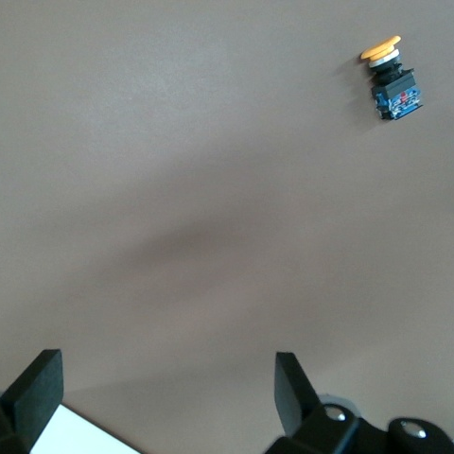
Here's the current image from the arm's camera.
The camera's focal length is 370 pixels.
To line the gripper up with the orange-yellow button at pixel <390, 76>, it needs to move 22.0 centimetres right.
The up/down move of the end effector in its own frame that lines it up with the orange-yellow button at pixel <390, 76> is 19.5 centimetres up.
The approach-axis offset between the TCP and the orange-yellow button at pixel <390, 76> is 24.5 centimetres.
